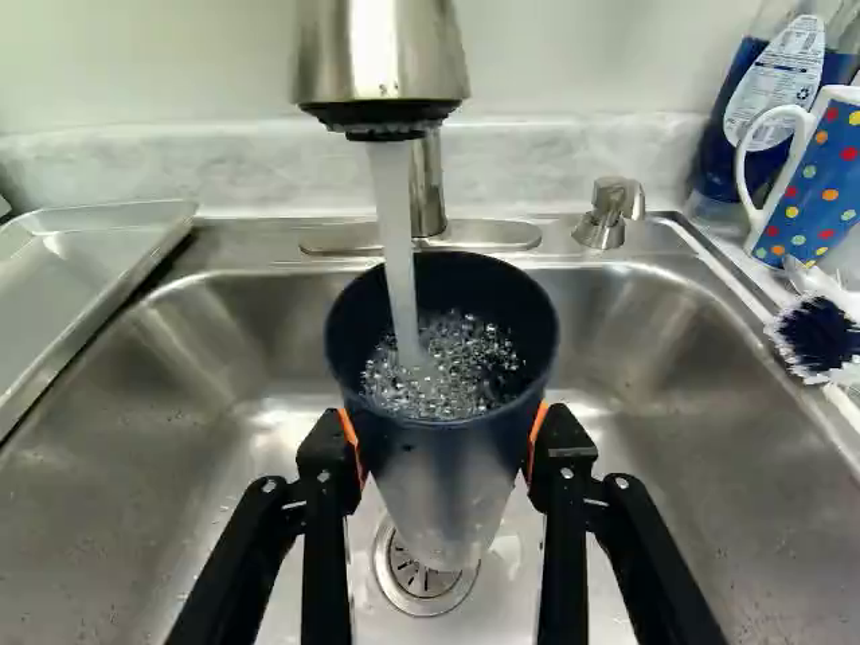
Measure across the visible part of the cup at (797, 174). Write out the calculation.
Real size: about 13.0 cm
Edge pixels: (797, 106), (797, 258)
Size in the image = 258 - 106 = 152 px
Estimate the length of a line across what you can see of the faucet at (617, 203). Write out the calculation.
Real size: about 7.2 cm
Edge pixels: (597, 248), (628, 179)
Size in the image = sqrt((628 - 597)^2 + (248 - 179)^2) = 76 px
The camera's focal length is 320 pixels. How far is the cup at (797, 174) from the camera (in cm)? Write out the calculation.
Distance = focal length * real size / size in the image = 320 * 13.0 / 152 = 27.4 cm
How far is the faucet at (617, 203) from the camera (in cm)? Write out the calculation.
Distance = focal length * real size / size in the image = 320 * 7.2 / 76 = 30.3 cm
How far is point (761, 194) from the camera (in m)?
0.316
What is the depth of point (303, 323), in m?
0.364
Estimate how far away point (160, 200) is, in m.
0.382
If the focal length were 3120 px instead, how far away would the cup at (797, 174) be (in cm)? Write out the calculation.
Distance = focal length * real size / size in the image = 3120 * 13.0 / 152 = 266.8 cm
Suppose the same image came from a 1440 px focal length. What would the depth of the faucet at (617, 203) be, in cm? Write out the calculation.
Distance = focal length * real size / size in the image = 1440 * 7.2 / 76 = 136.4 cm
